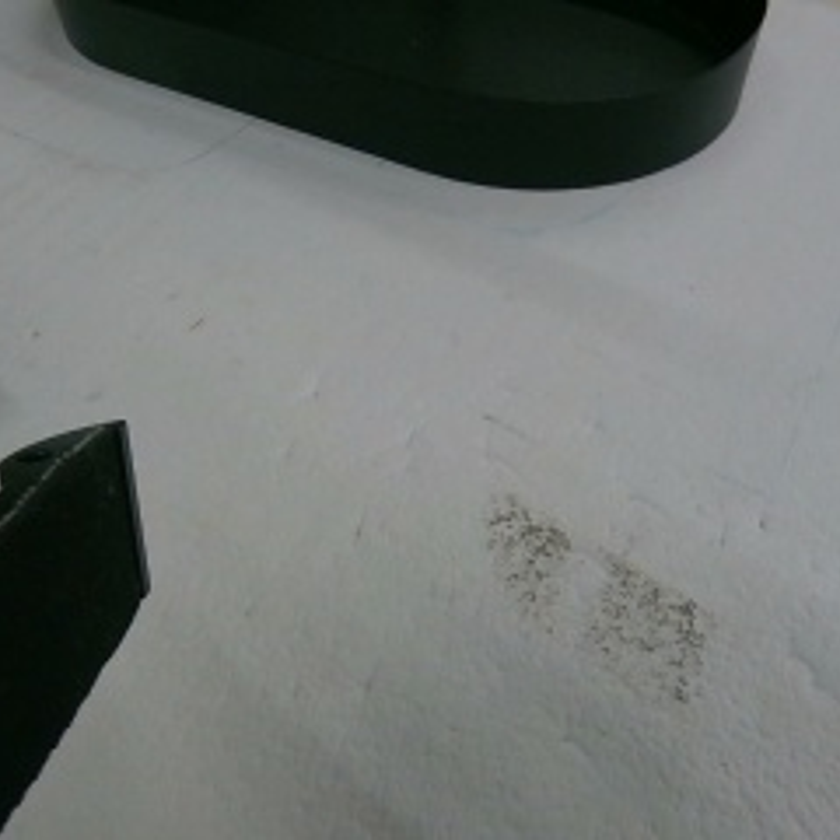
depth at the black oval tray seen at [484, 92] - 10.8 inches
